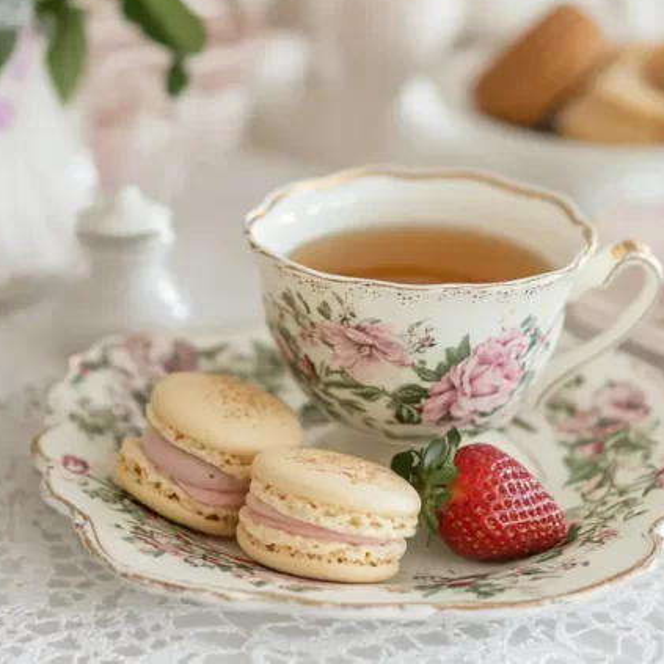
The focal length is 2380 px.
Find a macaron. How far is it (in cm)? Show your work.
Position in the image: (203, 448)
Opposite edges: (142, 503), (267, 391)
Apparent size = √((267 − 142)² + (503 − 391)²) = 168 px
Real size ≈ 4.4 cm
Depth = focal length × real size / apparent size = 2380 × 4.4 / 168 = 62.3 cm
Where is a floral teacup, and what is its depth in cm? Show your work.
Position in the image: (434, 327)
Opposite edges: (262, 299), (652, 305)
Apparent size = √((652 − 262)² + (305 − 299)²) = 390 px
Real size ≈ 10.5 cm
Depth = focal length × real size / apparent size = 2380 × 10.5 / 390 = 64.1 cm
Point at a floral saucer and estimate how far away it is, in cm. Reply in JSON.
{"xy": [558, 441], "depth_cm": 68.1}
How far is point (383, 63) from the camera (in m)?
0.918
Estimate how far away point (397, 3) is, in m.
0.903
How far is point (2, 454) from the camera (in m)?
0.674
